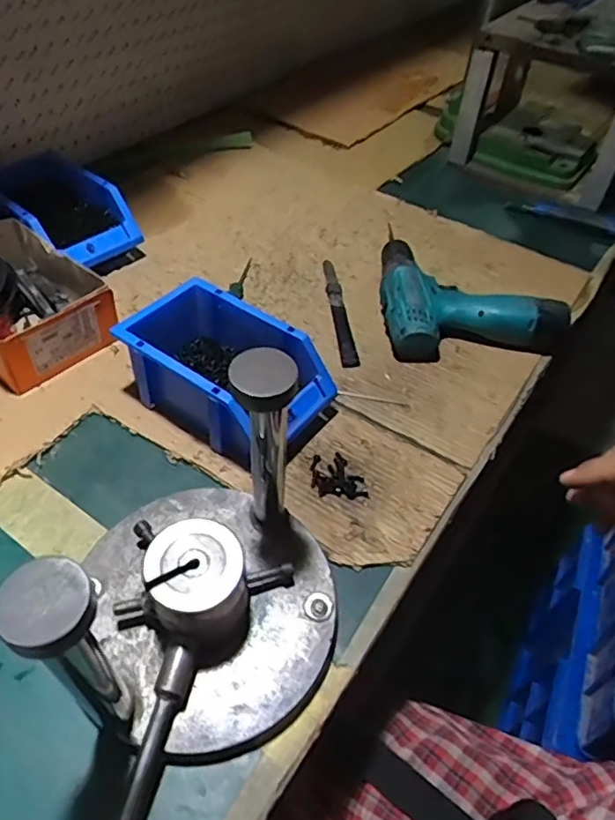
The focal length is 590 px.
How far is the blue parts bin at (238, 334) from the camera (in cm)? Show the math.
Edge pixels: (132, 315), (316, 433)
Physical size across the line of sight ≈ 20.5 cm
Apparent size = √((316 - 132)² + (433 - 315)²) = 219 px
Distance = focal length × physical size / apparent size = 590 × 20.5 / 219 = 55.2 cm
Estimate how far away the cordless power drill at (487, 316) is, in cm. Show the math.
Edge pixels: (381, 253), (570, 326)
Physical size across the line of sight ≈ 24.2 cm
Apparent size = √((570 - 381)² + (326 - 253)²) = 203 px
Distance = focal length × physical size / apparent size = 590 × 24.2 / 203 = 70.3 cm
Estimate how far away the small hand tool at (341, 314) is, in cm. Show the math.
Edge pixels: (324, 260), (351, 368)
Physical size across the line of sight ≈ 13.0 cm
Apparent size = √((351 - 324)² + (368 - 260)²) = 111 px
Distance = focal length × physical size / apparent size = 590 × 13.0 / 111 = 69.1 cm
